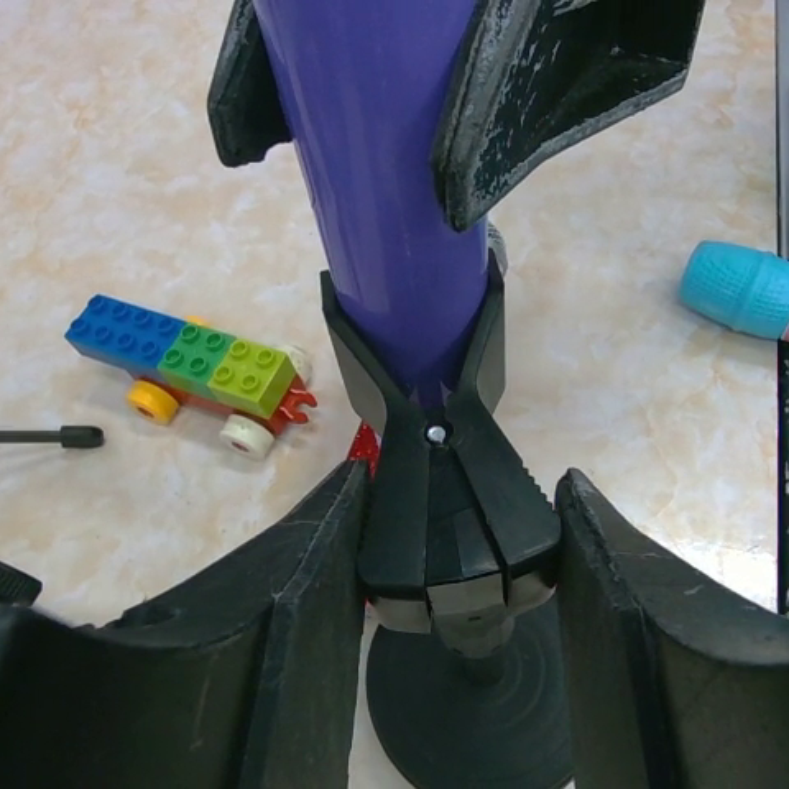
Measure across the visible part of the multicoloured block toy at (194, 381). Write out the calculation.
True size ≈ 13.5 cm
Edge pixels: (75, 349), (301, 410)
Size in the image = √((301 - 75)² + (410 - 349)²) = 234 px
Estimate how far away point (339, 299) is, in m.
0.150
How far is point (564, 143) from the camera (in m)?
0.131
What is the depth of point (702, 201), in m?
0.461
